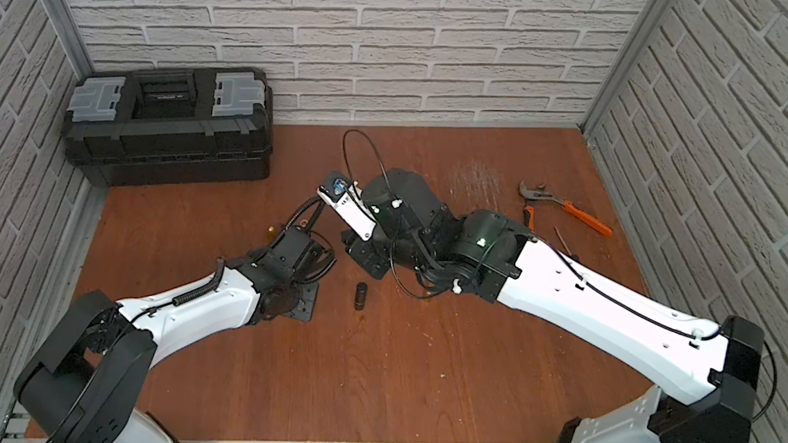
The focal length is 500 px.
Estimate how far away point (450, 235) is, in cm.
54.4
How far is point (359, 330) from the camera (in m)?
0.909
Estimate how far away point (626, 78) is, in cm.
111.5
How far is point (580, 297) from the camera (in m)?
0.459
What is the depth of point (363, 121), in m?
1.262
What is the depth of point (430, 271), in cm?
51.7
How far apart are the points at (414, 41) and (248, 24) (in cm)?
36.1
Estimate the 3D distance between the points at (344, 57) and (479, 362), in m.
0.679
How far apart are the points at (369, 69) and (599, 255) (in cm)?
62.3
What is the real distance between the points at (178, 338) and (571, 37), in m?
1.005
